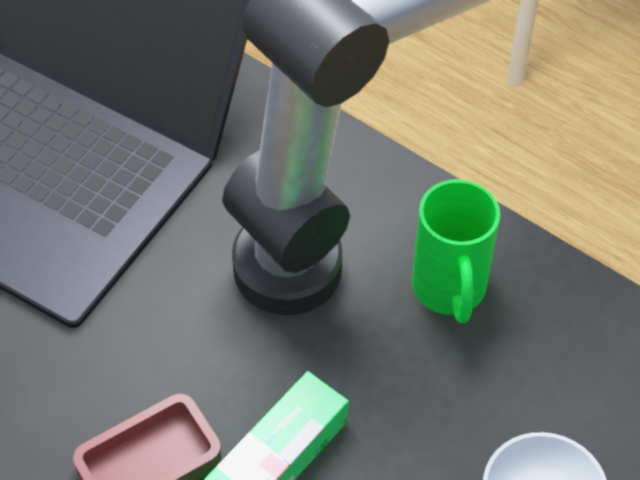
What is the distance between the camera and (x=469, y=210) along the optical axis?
1250 mm

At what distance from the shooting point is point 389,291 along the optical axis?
1.290m

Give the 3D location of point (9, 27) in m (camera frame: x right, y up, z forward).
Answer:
(-0.314, 0.215, 1.419)

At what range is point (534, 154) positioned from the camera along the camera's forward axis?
225.5 cm

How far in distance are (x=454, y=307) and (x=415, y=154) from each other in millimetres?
198

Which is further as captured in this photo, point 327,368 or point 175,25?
point 175,25

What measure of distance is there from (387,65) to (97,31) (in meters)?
1.047

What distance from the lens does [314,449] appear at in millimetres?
1182

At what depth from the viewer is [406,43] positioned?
2388 mm

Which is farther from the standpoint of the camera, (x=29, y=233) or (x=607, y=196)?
(x=607, y=196)

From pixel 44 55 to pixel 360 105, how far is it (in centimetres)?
96.4

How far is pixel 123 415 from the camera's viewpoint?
3.995 feet

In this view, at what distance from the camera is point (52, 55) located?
1.406 m

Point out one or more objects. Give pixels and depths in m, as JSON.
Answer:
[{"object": "tray", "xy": [153, 446], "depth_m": 1.198}]

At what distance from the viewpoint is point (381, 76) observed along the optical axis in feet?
7.698

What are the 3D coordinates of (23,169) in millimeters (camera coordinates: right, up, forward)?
(-285, 68, 1352)

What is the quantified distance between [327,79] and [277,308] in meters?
0.289
